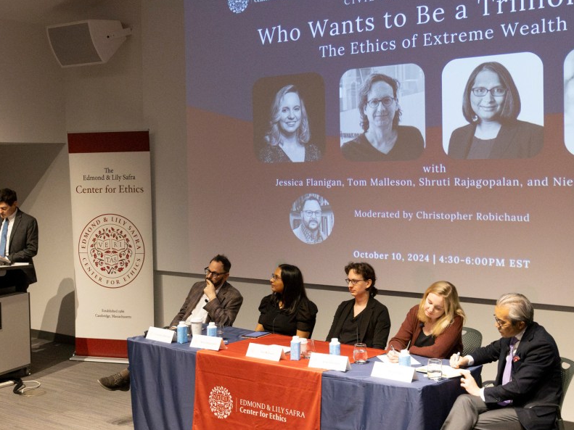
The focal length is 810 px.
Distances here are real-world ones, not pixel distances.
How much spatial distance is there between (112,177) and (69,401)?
2.03 metres

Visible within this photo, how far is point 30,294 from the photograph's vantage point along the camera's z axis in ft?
27.7

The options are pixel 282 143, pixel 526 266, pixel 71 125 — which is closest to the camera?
pixel 526 266

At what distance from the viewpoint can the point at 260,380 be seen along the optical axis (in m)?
4.29

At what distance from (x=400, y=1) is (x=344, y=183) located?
4.42 feet

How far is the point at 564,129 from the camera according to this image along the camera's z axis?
16.0 ft

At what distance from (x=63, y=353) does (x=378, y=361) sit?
4474 mm

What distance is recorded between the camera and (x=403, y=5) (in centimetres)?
549

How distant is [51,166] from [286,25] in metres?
3.33

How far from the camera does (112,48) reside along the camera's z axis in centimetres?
741

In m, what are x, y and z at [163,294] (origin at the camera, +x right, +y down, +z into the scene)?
(-1.10, 0.71, 7.32)

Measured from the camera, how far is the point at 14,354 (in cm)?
663

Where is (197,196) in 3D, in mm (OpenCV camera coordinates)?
(-755, -160, 6819)

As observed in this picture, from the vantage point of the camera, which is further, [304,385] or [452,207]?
[452,207]

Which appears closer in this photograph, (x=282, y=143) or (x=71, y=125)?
(x=282, y=143)

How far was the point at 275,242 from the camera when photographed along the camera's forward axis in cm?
629

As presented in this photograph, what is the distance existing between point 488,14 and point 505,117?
26.7 inches

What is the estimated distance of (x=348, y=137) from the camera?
5.84 meters

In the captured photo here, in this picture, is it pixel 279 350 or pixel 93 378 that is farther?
pixel 93 378

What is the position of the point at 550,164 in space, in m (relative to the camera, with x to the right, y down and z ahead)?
(1.62, -0.31, 4.94)

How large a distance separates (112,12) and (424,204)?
12.4 feet

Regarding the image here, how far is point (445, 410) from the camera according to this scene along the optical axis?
12.9ft

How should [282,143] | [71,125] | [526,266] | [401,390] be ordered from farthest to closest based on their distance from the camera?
[71,125]
[282,143]
[526,266]
[401,390]
